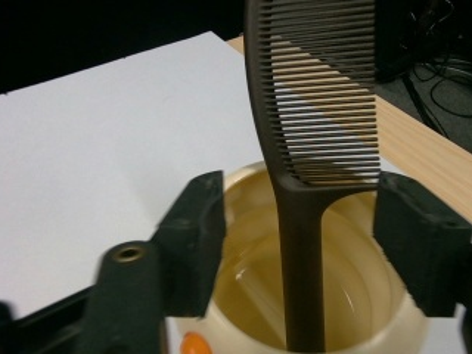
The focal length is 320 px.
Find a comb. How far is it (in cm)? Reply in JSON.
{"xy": [307, 36], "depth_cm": 9.5}
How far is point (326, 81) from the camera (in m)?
0.097
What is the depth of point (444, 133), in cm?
130.7
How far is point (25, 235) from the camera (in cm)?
22.6
